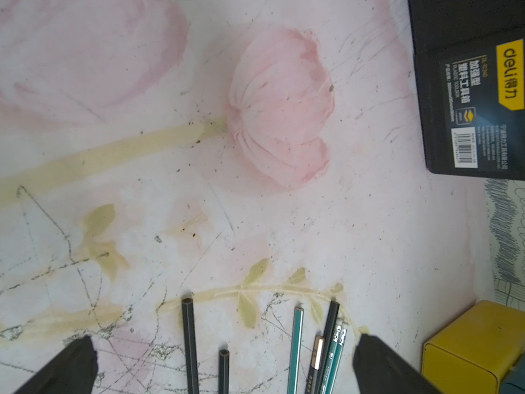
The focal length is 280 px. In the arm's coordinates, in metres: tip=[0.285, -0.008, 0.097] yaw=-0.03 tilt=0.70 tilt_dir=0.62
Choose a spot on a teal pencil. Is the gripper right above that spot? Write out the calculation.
Teal pencil: pixel (298, 310)
Spot straight below the gripper: (149, 281)
Gap right in the picture ≈ 0.122 m
Gap up in the picture ≈ -0.046 m
Picture right, in the arm's axes = (cos(yaw), sin(yaw)) = (cos(-0.03), sin(-0.03)) = (1.000, -0.030)
Picture up, in the arm's axes = (-sin(yaw), cos(yaw)) = (0.030, 1.000)
Move = gap right × picture right + gap up × picture up = 0.122 × (1.000, -0.030) + (-0.046) × (0.030, 1.000) = (0.121, -0.050) m
New position = tip + move = (0.285, -0.008) + (0.121, -0.050) = (0.406, -0.058) m
Distance to move = √(0.121² + (-0.050)²) = 0.131 m
Lined up (within 0.02 m)? 0.131 ≥ 0.02, so no
